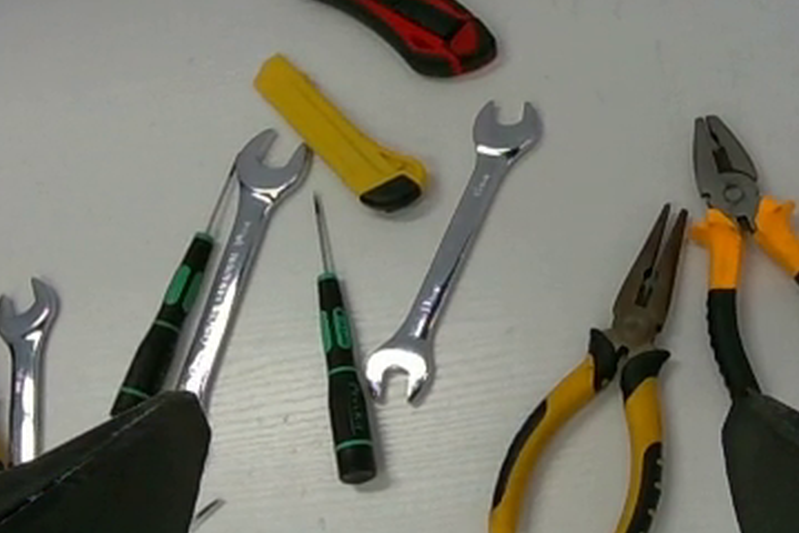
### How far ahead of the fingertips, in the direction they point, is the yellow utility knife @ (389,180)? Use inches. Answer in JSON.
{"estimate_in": 8.8}

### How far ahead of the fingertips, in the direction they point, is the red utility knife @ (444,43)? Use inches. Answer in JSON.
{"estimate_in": 11.4}

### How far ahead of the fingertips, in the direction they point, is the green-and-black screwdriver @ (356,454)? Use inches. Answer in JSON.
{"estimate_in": 4.1}

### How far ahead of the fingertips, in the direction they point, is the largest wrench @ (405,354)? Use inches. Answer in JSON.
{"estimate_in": 6.0}

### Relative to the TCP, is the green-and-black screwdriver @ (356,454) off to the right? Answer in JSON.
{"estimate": false}

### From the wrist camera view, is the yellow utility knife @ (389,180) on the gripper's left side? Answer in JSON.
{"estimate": true}

